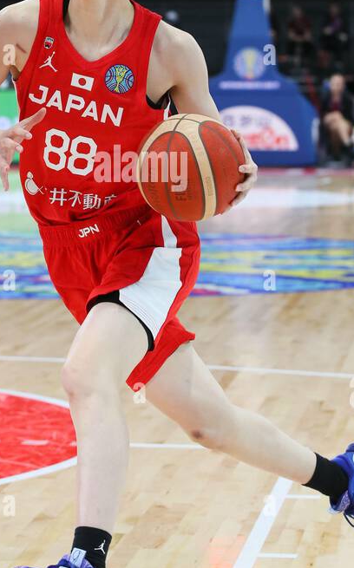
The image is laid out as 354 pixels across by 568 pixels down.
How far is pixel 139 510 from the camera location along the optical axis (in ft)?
15.5

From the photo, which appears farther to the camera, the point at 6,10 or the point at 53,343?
the point at 53,343

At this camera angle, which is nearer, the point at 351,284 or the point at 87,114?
the point at 87,114

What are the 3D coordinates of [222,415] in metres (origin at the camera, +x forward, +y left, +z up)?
(3.75, -0.12, -0.34)

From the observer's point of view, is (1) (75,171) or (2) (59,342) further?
(2) (59,342)

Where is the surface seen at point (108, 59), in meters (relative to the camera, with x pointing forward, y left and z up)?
(3.71, 0.18, 0.59)

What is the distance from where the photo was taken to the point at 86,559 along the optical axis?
3.27m

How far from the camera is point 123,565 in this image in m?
4.17

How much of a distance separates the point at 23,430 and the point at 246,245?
253 inches

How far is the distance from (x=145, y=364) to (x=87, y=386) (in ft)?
0.82

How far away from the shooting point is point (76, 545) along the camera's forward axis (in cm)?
331

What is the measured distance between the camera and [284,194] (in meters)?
16.2

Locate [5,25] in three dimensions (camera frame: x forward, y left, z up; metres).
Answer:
(3.72, 0.45, 0.68)

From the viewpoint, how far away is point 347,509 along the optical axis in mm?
4042

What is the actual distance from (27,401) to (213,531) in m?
1.97

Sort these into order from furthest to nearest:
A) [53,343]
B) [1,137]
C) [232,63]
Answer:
[232,63] > [53,343] > [1,137]

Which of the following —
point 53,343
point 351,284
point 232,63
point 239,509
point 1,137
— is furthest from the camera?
point 232,63

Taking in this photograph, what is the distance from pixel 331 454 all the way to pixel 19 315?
12.3 feet

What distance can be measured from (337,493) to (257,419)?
0.36m

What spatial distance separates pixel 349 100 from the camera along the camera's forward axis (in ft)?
66.1

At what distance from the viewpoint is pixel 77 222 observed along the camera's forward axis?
12.2 ft

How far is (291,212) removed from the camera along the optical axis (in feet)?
47.1

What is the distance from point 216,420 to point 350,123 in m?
16.8
